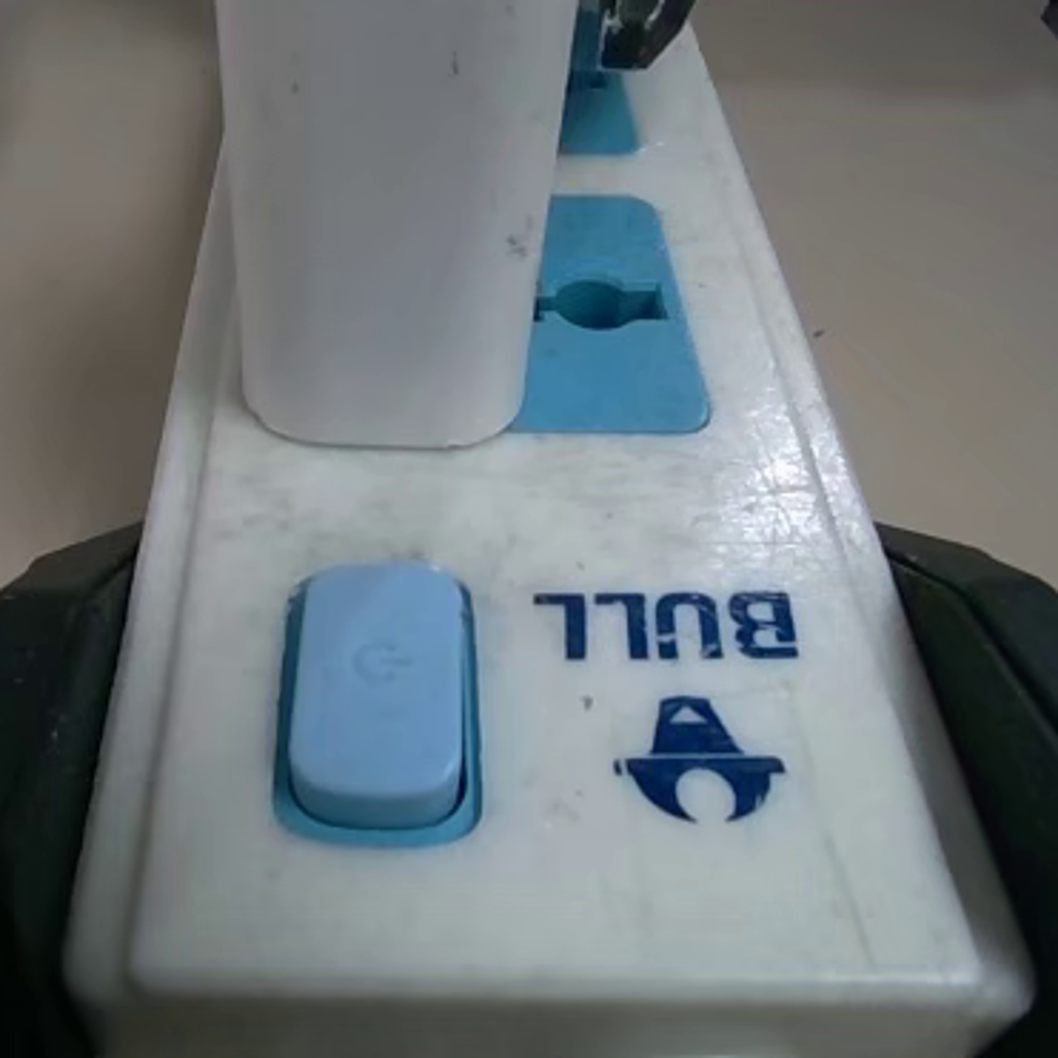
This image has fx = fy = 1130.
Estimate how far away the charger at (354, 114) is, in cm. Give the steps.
Physical size: about 2.3 cm
Opposite edges: (223, 114), (560, 114)
Apparent size = 560 - 223 = 337 px
Depth = focal length * physical size / apparent size = 1130 * 2.3 / 337 = 7.7 cm
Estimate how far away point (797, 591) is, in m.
0.081
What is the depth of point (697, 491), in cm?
8.8
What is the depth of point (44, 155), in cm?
16.8
